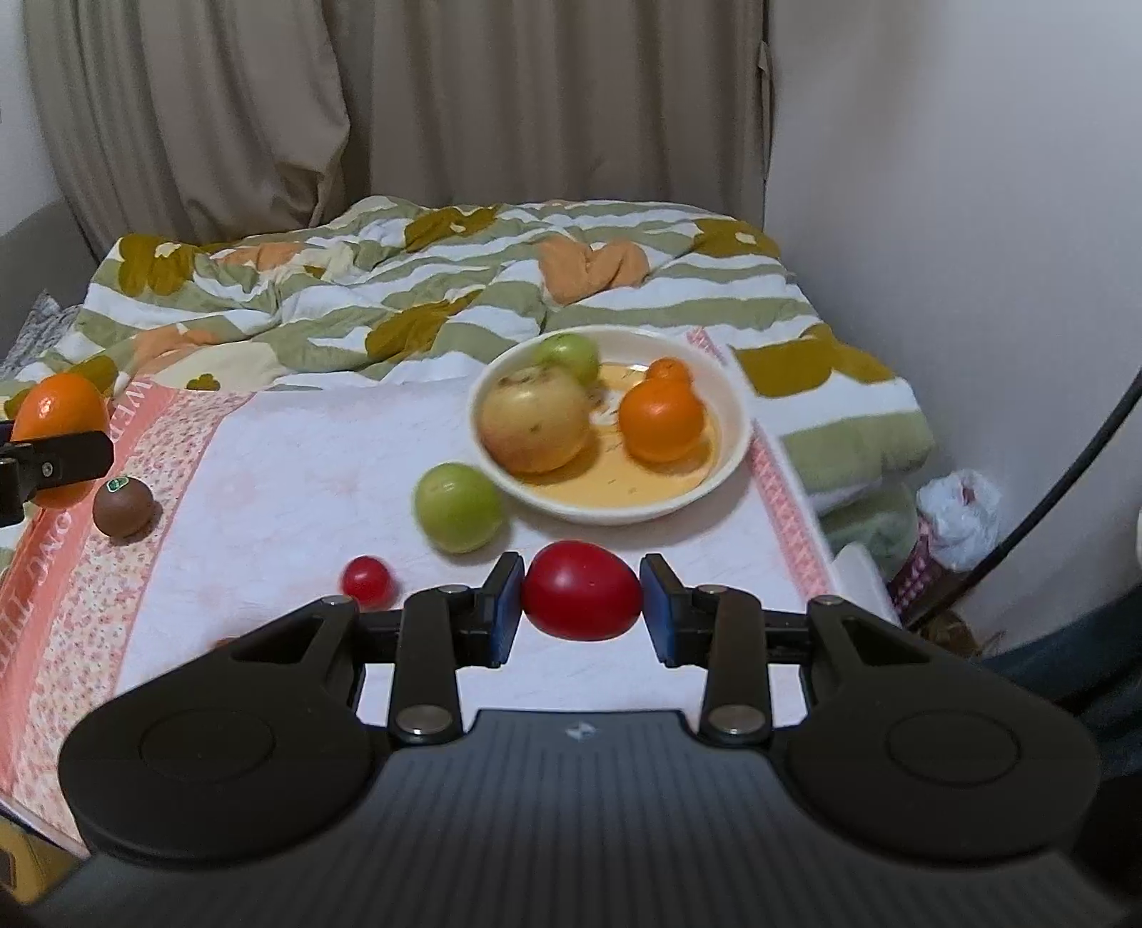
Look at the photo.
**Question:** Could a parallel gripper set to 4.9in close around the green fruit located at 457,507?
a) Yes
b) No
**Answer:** a) Yes

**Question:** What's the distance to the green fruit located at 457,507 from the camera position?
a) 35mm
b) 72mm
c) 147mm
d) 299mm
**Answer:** d) 299mm

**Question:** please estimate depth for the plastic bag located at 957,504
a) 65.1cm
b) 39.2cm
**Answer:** a) 65.1cm

